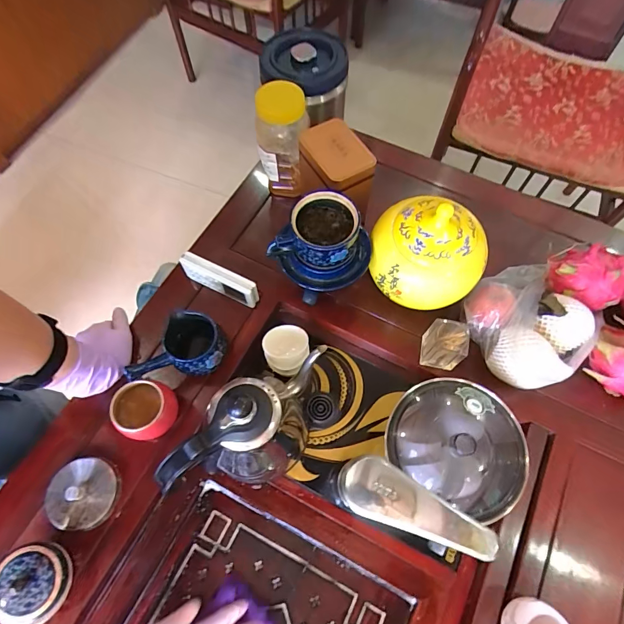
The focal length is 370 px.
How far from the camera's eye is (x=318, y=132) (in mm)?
533

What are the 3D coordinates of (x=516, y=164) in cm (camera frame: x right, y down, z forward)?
(57.1, -40.2, 103.9)

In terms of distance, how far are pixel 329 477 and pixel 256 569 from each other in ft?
0.471

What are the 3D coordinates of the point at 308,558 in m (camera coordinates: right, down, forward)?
(-0.003, 0.318, 0.448)

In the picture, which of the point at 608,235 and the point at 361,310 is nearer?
the point at 361,310

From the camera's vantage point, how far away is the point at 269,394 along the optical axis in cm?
39.7

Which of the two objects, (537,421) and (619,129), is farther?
(619,129)

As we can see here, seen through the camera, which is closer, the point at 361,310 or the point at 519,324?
the point at 519,324

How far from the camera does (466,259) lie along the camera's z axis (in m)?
0.472

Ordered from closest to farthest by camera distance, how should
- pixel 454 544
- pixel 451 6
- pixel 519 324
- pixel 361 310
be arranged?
pixel 454 544 < pixel 519 324 < pixel 361 310 < pixel 451 6

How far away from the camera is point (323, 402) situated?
515mm

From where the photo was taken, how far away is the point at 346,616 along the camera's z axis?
16.56 inches

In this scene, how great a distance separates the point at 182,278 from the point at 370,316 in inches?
11.74

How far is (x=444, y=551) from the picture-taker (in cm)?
44.2

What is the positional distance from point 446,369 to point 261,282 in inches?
12.14

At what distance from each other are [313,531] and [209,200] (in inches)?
52.93

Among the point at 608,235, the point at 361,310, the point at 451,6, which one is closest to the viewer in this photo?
the point at 361,310

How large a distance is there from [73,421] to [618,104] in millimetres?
1478

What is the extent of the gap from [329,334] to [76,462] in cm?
37.2

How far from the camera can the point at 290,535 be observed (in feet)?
1.505

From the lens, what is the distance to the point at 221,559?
0.449m

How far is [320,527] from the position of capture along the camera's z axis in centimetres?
45.9

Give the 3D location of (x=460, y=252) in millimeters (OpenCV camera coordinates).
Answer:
(190, -72, 470)
